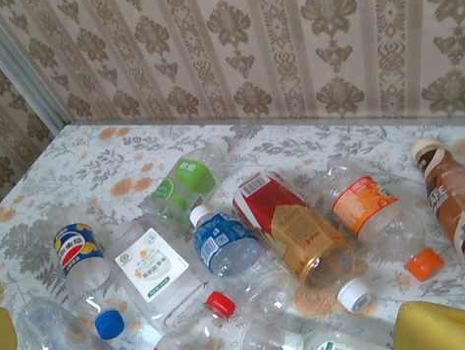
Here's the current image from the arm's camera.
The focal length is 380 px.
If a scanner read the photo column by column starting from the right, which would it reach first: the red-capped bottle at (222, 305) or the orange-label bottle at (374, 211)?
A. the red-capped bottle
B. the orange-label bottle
B.
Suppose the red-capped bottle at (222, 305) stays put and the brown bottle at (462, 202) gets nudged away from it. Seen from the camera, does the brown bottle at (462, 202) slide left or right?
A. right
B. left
A.
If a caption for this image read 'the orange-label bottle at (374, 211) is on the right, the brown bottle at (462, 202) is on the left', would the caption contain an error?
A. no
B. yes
B.
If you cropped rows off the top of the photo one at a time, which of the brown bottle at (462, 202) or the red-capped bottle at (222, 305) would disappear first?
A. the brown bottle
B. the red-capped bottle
A.
